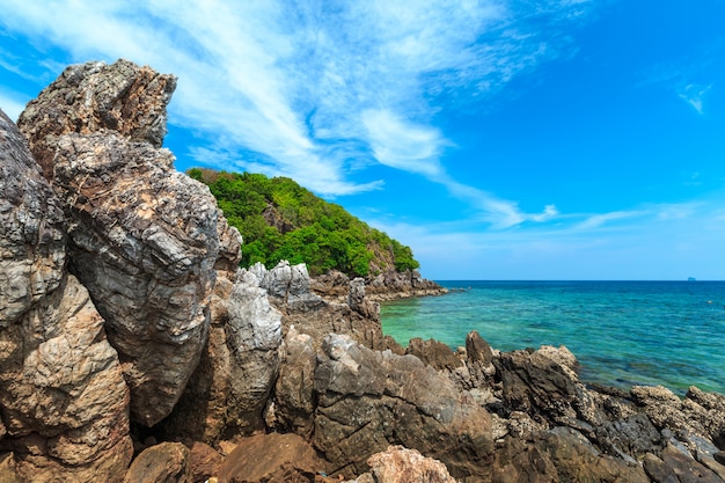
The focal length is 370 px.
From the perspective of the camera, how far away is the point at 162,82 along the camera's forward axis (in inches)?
311

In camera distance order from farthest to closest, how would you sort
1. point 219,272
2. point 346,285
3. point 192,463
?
point 346,285, point 219,272, point 192,463

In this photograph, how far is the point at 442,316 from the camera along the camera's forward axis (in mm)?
44188

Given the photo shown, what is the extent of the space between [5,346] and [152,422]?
3.15 m

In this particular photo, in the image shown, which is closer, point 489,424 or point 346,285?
point 489,424

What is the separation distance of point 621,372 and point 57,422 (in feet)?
81.1

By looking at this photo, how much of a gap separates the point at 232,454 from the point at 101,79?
26.9 feet

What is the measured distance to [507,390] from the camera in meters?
14.3

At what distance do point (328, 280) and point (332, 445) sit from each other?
5077cm

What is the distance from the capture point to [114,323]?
242 inches

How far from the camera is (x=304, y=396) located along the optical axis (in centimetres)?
887

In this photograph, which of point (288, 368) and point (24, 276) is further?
point (288, 368)

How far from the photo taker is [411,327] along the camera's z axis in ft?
115

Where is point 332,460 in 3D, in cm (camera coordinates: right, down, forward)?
(-65, 484, 809)

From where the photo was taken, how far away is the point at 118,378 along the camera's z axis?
6207mm

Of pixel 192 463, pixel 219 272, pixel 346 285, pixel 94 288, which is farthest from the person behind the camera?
pixel 346 285

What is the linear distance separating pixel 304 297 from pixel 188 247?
33.5 feet

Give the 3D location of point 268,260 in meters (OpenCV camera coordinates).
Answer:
(-14.21, 2.79, 55.12)

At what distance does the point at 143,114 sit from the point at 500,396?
52.4 feet

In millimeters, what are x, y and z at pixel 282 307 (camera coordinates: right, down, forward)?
(-3360, 2756, 15281)

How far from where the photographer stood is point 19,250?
4918mm

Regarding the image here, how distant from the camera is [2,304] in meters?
4.77
